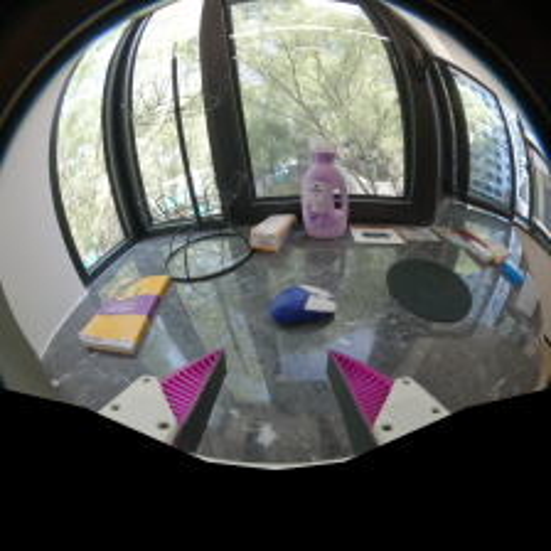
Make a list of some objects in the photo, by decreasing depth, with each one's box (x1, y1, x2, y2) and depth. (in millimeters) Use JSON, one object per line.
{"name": "black wire stand", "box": [165, 172, 253, 283], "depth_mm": 725}
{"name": "white card", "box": [349, 226, 406, 244], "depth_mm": 587}
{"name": "purple detergent bottle", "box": [303, 138, 349, 239], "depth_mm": 559}
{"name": "white and orange box", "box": [251, 214, 295, 253], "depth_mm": 529}
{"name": "black round mat", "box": [386, 258, 472, 322], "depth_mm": 359}
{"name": "yellow and purple book", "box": [79, 276, 170, 354], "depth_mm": 338}
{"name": "blue and white mouse", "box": [271, 285, 337, 325], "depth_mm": 324}

